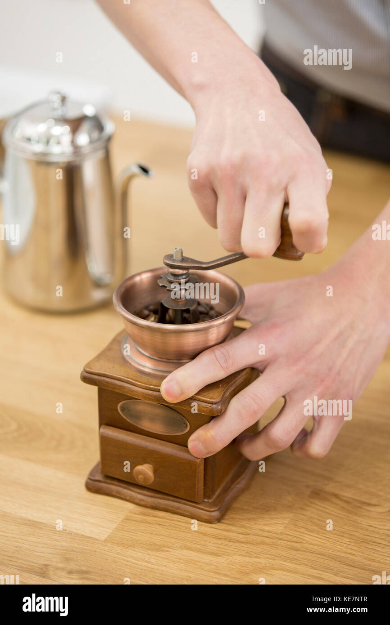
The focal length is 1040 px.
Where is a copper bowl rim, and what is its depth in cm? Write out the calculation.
Location: (174, 325)
Opposite edges: (114, 305), (240, 308)
Size in pixels = √((240 − 114)² + (308 − 305)²) = 126 px
True size ≈ 8.3 cm
Distance = focal length × true size / size in pixels = 1040 × 8.3 / 126 = 68.5 cm
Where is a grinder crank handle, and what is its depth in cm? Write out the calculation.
Location: (280, 252)
Opposite edges: (167, 266), (291, 241)
Size in pixels = √((291 − 167)² + (266 − 241)²) = 126 px
True size ≈ 8.4 cm
Distance = focal length × true size / size in pixels = 1040 × 8.4 / 126 = 69.3 cm
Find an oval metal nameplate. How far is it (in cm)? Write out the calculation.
Location: (153, 417)
Opposite edges: (118, 406), (189, 428)
Size in pixels = √((189 − 118)² + (428 − 406)²) = 74 px
True size ≈ 5.1 cm
Distance = focal length × true size / size in pixels = 1040 × 5.1 / 74 = 71.7 cm
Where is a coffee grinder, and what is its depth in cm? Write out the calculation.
Location: (141, 402)
Opposite edges: (153, 507), (181, 250)
Size in pixels = √((181 − 153)² + (507 − 250)²) = 259 px
True size ≈ 17.7 cm
Distance = focal length × true size / size in pixels = 1040 × 17.7 / 259 = 71.1 cm
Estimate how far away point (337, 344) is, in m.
0.739
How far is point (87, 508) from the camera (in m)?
0.716
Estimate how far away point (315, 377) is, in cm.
72.8
